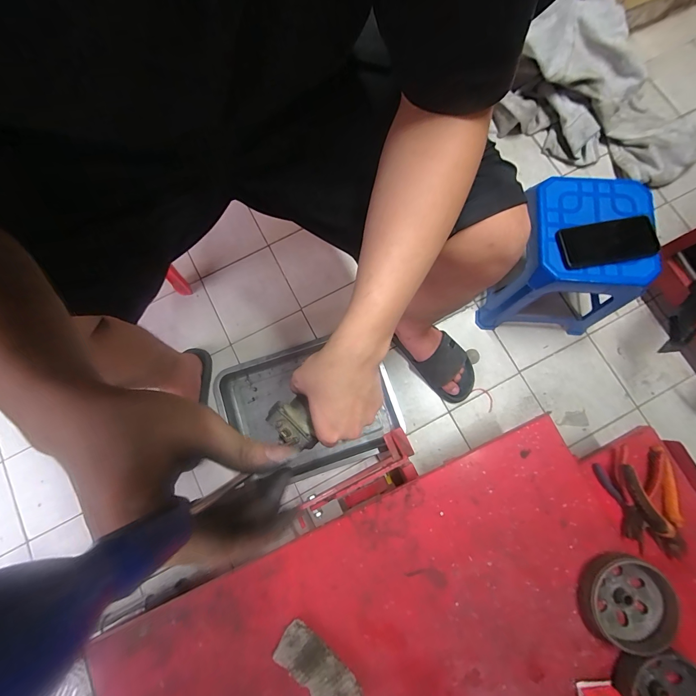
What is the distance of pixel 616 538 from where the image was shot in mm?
578

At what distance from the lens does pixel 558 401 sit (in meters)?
0.819

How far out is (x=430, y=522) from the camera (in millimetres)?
591

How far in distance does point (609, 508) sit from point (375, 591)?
439 millimetres

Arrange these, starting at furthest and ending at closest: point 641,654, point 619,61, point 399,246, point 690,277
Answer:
point 619,61 → point 690,277 → point 641,654 → point 399,246

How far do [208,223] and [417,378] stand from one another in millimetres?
571

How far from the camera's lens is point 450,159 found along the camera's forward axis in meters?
0.260

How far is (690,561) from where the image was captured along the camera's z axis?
582mm

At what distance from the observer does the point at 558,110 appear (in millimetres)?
909

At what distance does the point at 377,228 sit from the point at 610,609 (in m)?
0.731

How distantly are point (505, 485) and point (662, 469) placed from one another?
0.933ft

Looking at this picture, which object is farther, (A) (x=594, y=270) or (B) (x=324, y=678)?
(A) (x=594, y=270)

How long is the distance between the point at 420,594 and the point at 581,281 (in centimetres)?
64.6

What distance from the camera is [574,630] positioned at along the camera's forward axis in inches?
21.86

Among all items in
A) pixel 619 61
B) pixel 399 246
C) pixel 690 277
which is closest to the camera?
pixel 399 246

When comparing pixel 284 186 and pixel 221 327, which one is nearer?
pixel 284 186

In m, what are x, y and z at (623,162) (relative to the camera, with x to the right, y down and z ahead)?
(0.763, -0.514, 0.921)

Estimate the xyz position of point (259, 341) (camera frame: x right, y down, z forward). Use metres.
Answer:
(-0.227, -0.018, 0.848)

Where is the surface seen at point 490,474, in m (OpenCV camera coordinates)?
(0.259, 0.231, 0.607)

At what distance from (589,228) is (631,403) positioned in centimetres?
47.7

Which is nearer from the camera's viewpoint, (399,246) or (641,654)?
(399,246)

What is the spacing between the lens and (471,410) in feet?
2.648

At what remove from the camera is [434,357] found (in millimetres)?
780
